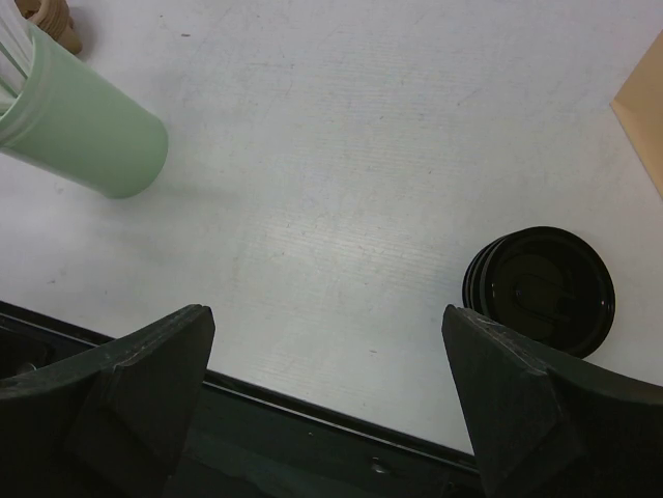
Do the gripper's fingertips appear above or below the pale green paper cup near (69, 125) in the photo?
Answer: Below.
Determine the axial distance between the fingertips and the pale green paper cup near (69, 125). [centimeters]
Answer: About 21.1 cm.
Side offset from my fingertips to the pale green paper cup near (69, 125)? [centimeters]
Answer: Left by 21.2 cm.
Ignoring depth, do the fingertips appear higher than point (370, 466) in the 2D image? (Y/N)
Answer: Y.
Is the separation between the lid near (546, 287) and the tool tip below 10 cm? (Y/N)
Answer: N.
